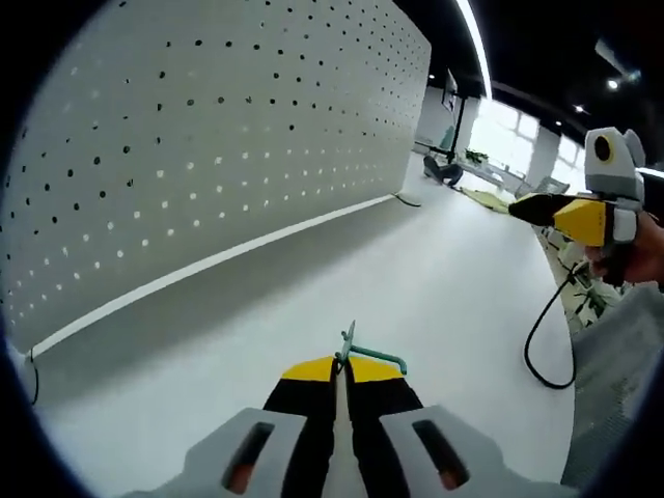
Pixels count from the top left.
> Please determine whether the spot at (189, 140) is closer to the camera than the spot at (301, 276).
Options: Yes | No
Yes
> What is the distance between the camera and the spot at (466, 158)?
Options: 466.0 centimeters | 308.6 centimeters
308.6 centimeters
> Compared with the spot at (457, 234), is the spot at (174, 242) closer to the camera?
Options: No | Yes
Yes
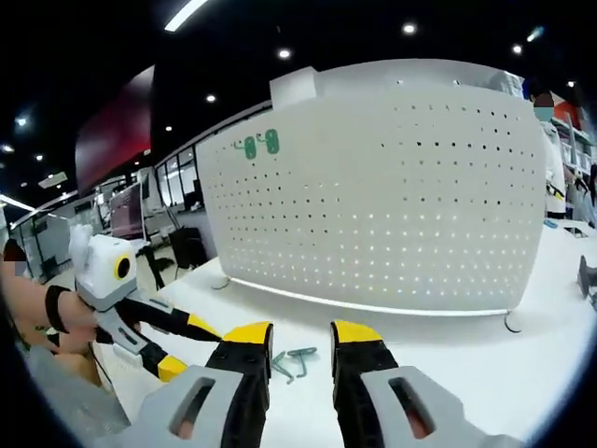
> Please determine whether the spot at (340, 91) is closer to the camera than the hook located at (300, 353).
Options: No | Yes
No
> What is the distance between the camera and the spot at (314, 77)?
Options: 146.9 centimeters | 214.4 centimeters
214.4 centimeters
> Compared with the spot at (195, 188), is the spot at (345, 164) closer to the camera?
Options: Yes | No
Yes
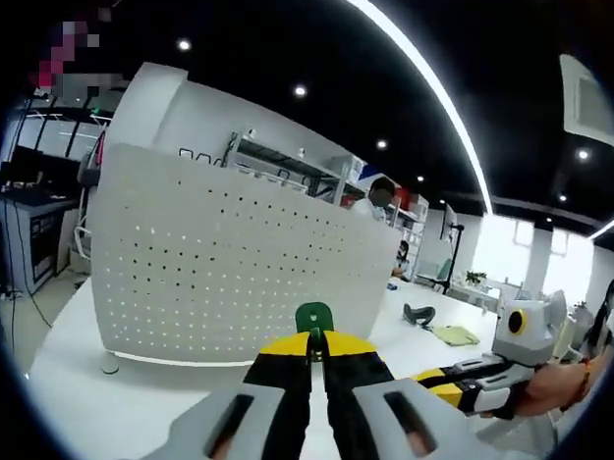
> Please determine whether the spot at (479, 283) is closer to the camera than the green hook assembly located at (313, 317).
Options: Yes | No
No
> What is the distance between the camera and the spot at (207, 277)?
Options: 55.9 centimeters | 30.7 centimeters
30.7 centimeters
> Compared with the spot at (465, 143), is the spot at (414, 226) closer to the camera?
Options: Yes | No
No
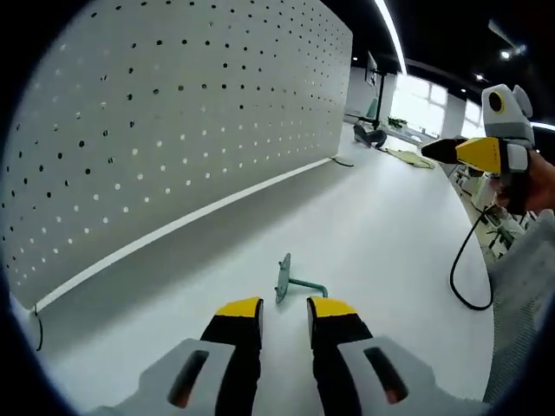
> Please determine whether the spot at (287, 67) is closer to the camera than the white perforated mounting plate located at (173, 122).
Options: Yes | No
No
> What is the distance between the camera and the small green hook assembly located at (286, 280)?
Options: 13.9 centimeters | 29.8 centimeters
13.9 centimeters
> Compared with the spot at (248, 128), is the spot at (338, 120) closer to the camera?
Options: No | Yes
No
